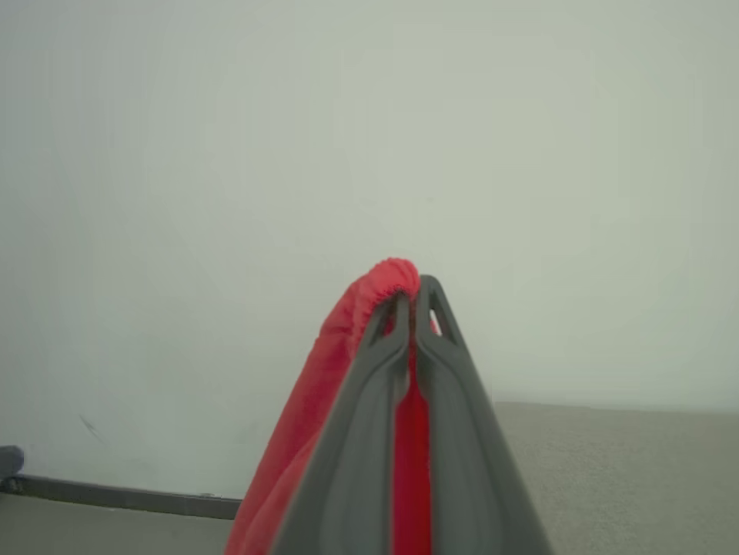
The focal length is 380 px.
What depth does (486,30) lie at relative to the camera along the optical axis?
1.473 feet

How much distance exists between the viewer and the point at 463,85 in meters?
0.464

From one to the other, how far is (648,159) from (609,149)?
0.054 metres

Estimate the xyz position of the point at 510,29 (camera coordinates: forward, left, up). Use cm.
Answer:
(44.7, -16.4, 28.6)

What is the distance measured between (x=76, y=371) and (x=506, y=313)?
597 mm

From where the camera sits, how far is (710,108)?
1.470 feet

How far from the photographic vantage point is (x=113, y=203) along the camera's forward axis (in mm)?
509

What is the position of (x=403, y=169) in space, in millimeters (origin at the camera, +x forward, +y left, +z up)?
(483, -43, 134)

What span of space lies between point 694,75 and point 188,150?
62.7cm

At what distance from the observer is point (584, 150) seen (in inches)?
18.40

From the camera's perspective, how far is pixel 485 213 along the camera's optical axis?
0.482 metres

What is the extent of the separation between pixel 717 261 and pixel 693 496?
31.1cm

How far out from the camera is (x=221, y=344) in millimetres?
544

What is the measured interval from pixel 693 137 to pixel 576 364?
324mm

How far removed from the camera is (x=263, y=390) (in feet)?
1.817

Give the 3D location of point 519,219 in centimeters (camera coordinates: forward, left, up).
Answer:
(48.0, -19.1, 7.5)

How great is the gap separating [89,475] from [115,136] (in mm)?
477

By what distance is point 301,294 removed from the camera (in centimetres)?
52.9
